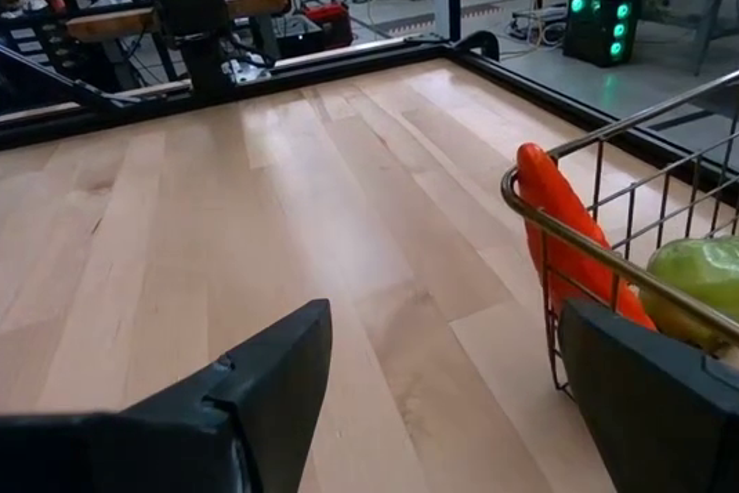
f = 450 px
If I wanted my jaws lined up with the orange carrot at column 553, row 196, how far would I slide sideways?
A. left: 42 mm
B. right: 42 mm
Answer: B
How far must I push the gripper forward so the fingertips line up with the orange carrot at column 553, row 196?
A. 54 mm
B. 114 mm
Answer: A
